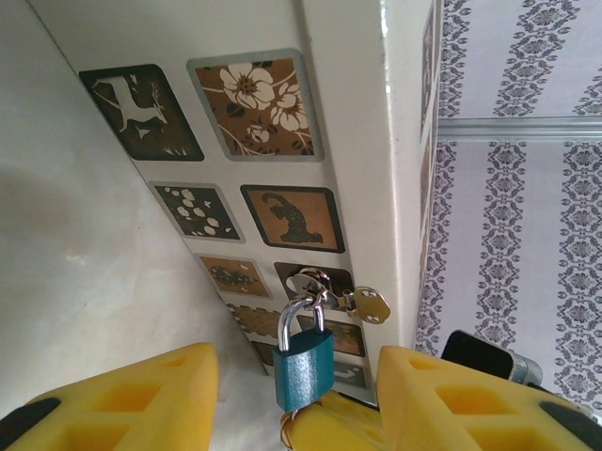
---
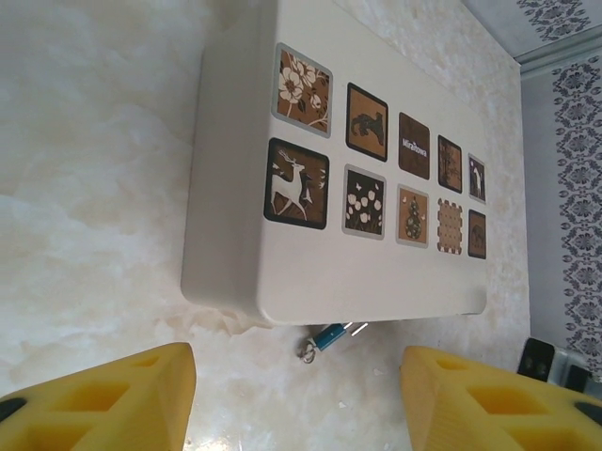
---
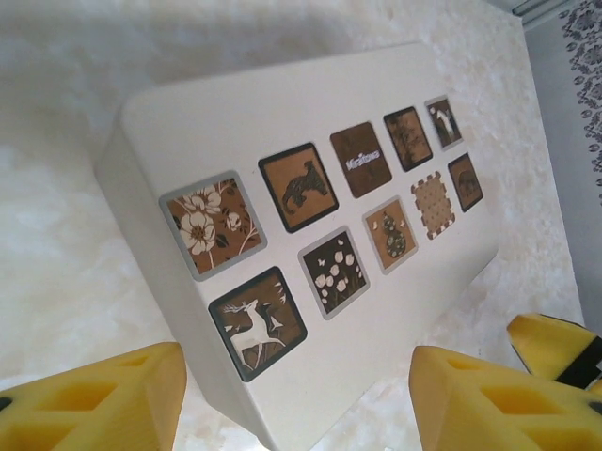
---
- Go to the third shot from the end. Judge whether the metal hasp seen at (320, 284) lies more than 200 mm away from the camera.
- No.
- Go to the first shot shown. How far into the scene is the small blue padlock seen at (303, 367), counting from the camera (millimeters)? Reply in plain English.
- The distance from the camera to the small blue padlock seen at (303, 367) is 134 mm.
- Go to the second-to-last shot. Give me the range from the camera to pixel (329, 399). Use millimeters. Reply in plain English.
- From the lens, pixel (329, 399) is about 302 mm away.
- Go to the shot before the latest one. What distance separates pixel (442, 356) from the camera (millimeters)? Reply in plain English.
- Relative to the camera, pixel (442, 356) sits at a depth of 84 mm.
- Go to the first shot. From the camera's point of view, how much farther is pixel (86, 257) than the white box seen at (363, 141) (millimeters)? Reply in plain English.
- Depth-wise, pixel (86, 257) exceeds the white box seen at (363, 141) by 24 mm.
